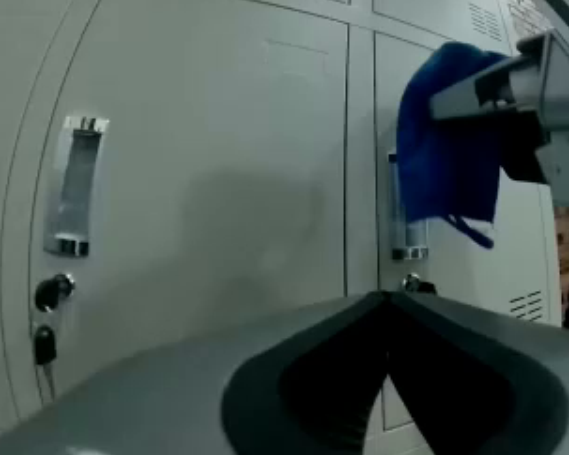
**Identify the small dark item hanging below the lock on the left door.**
It is a key with a black head.

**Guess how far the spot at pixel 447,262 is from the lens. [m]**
About 0.260 m from the camera.

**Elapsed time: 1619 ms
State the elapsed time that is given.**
The elapsed time is 1619 ms.

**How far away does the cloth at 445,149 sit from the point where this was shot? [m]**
About 0.191 m from the camera.

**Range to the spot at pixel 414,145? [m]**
I'd estimate 0.207 m.

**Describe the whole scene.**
A dark gripper points toward a set of pale grey metal lockers with recessed handles and locks. On the right, a mechanical arm holds a piece of blue fabric in front of a locker door. A soft shadow falls across the door in the middle.

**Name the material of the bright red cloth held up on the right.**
The cloth is blue, not red.

